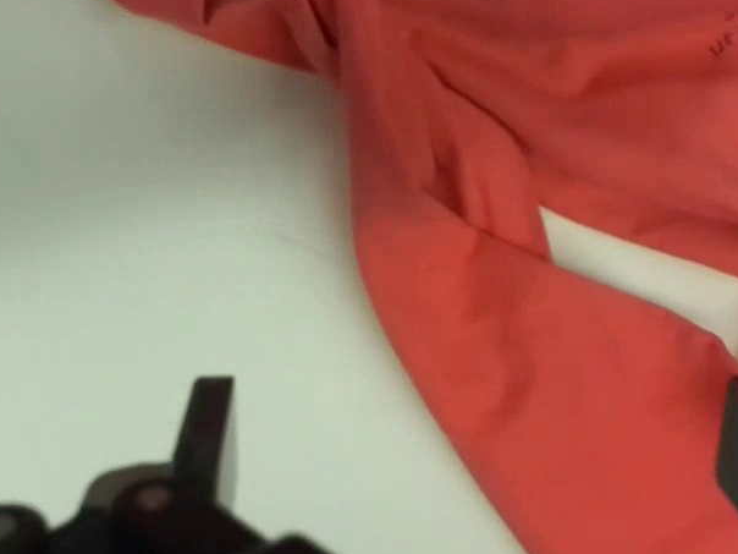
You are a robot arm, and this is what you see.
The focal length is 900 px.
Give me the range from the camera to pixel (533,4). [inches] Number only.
10.8
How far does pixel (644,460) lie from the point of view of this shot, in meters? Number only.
0.324
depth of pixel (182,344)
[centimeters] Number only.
29.7
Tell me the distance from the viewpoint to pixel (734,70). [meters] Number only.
0.311
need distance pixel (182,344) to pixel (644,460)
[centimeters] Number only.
16.7
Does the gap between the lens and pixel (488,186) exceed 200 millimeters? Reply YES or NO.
YES
